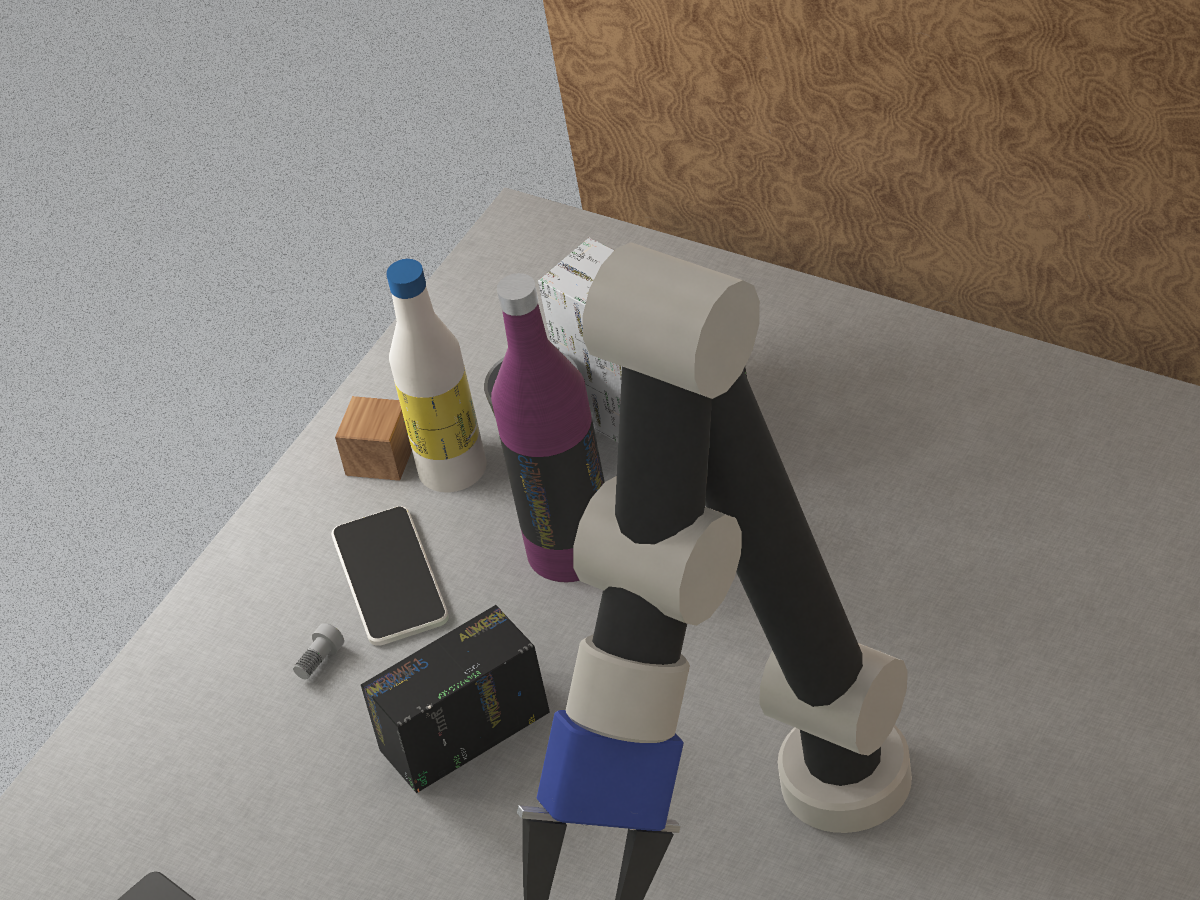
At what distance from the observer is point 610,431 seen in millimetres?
2877

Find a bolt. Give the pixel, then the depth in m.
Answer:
[319,649], 2.736 m

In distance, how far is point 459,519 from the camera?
9.328ft

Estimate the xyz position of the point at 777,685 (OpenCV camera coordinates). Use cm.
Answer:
(13.2, 17.5, 248.7)

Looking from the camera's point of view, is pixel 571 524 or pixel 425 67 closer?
pixel 571 524

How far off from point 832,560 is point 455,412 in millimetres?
340

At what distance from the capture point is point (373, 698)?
260.5 cm

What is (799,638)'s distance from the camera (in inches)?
93.81

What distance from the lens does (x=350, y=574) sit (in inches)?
110.42

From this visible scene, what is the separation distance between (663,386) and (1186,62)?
0.848 m

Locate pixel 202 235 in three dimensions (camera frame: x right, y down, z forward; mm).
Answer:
(-493, -266, 4150)

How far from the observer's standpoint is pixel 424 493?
287.1 centimetres

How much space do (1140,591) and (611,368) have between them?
0.477 m

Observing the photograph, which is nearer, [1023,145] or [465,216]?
[1023,145]

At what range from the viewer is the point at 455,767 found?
2649 mm

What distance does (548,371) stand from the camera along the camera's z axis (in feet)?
8.631

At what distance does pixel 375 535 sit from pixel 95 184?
154.2 cm

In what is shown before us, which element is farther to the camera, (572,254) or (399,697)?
(572,254)
